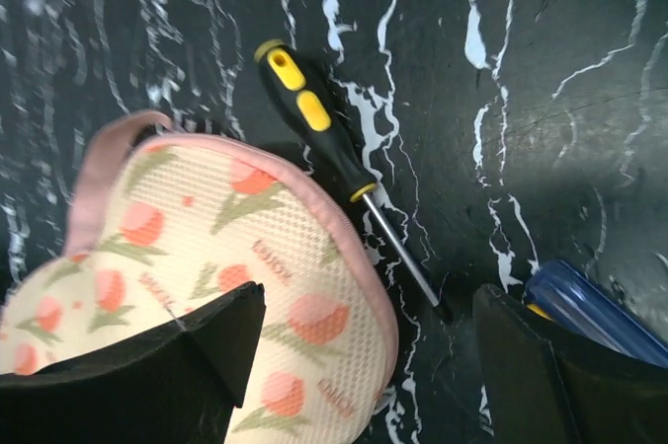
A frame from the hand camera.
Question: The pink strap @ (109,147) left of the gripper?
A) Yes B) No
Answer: A

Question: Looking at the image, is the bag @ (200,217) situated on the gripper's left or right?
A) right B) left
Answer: B

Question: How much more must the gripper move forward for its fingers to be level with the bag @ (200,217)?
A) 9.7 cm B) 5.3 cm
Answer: B

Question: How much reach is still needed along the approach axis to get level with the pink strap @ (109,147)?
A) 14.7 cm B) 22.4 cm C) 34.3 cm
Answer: A

